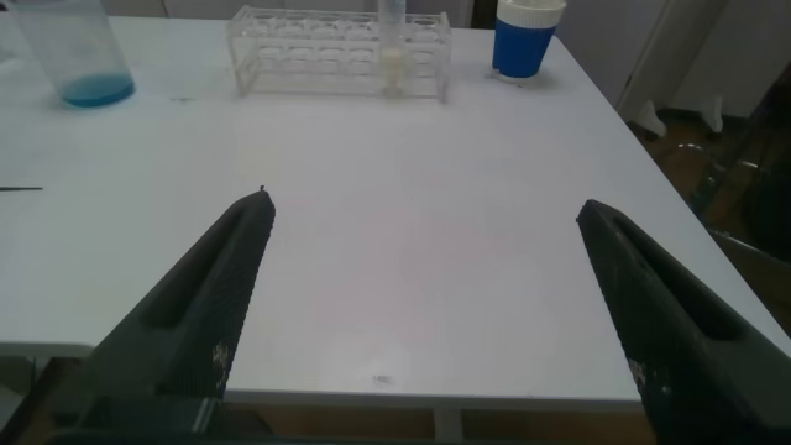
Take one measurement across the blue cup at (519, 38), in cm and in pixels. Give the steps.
True size ≈ 6.1 cm
Opposite edges: (496, 36), (549, 41)
Size in the image = √((549 - 496)² + (41 - 36)²) = 53 px
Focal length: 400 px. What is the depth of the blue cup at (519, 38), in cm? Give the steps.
Distance = focal length × true size / size in the image = 400 × 6.1 / 53 = 46.0 cm
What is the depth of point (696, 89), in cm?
173.5
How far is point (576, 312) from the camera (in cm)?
26.6
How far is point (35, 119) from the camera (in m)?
0.41
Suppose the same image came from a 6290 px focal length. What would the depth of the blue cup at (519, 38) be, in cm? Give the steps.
Distance = focal length × true size / size in the image = 6290 × 6.1 / 53 = 723.9 cm
